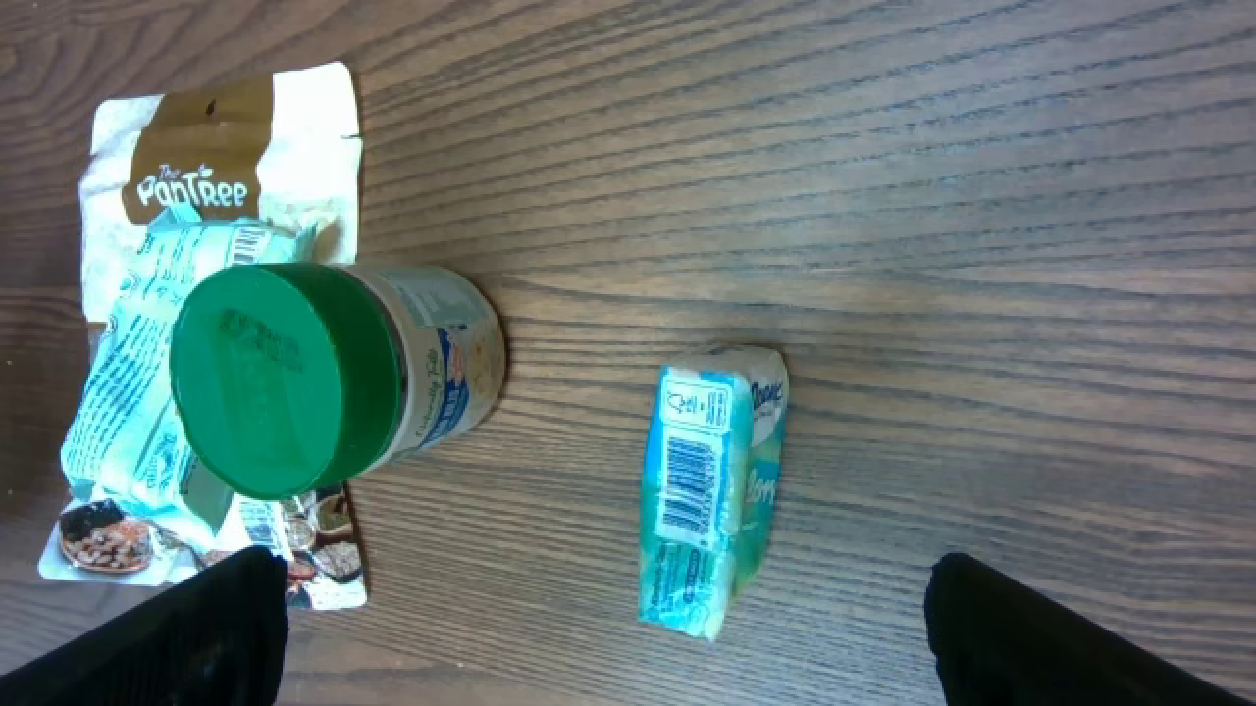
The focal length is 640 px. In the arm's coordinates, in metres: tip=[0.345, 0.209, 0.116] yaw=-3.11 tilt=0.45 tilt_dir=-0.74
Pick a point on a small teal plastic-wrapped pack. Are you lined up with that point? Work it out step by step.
Small teal plastic-wrapped pack: pixel (711, 493)
Spot straight below the gripper: (716, 456)
Offset right in the picture ≈ -0.001 m
Offset up in the picture ≈ -0.010 m
Picture right, in the arm's axes = (cos(yaw), sin(yaw)) = (cos(-3.11), sin(-3.11)) = (-1.000, -0.032)
Picture up, in the arm's axes = (-sin(yaw), cos(yaw)) = (0.032, -1.000)
Move = offset right * picture right + offset up * picture up = -0.001 * (-1.000, -0.032) + (-0.010) * (0.032, -1.000) = (0.001, 0.010) m
Target = tip + move = (0.345, 0.209) + (0.001, 0.010) = (0.346, 0.219) m
Distance to move = sqrt(0.001^2 + 0.010^2) = 0.010 m
Lined up (within 0.02 m)? 0.010 < 0.02, so yes
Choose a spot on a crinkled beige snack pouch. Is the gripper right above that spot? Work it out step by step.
Crinkled beige snack pouch: pixel (218, 179)
Spot straight below the gripper: (716, 456)
Offset right in the picture ≈ -0.219 m
Offset up in the picture ≈ 0.085 m
Picture right, in the arm's axes = (cos(yaw), sin(yaw)) = (cos(-3.11), sin(-3.11)) = (-1.000, -0.032)
Picture up, in the arm's axes = (-sin(yaw), cos(yaw)) = (0.032, -1.000)
Move = offset right * picture right + offset up * picture up = -0.219 * (-1.000, -0.032) + 0.085 * (0.032, -1.000) = (0.222, -0.078) m
Target = tip + move = (0.345, 0.209) + (0.222, -0.078) = (0.567, 0.131) m
Distance to move = sqrt(0.222^2 + (-0.078)^2) = 0.235 m
Lined up (within 0.02 m)? 0.235 >= 0.02, so no
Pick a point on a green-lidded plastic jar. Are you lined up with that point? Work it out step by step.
Green-lidded plastic jar: pixel (297, 383)
Spot straight below the gripper: (716, 456)
Offset right in the picture ≈ -0.107 m
Offset up in the picture ≈ 0.017 m
Picture right, in the arm's axes = (cos(yaw), sin(yaw)) = (cos(-3.11), sin(-3.11)) = (-1.000, -0.032)
Picture up, in the arm's axes = (-sin(yaw), cos(yaw)) = (0.032, -1.000)
Move = offset right * picture right + offset up * picture up = -0.107 * (-1.000, -0.032) + 0.017 * (0.032, -1.000) = (0.108, -0.014) m
Target = tip + move = (0.345, 0.209) + (0.108, -0.014) = (0.453, 0.195) m
Distance to move = sqrt(0.108^2 + (-0.014)^2) = 0.109 m
Lined up (within 0.02 m)? 0.109 >= 0.02, so no
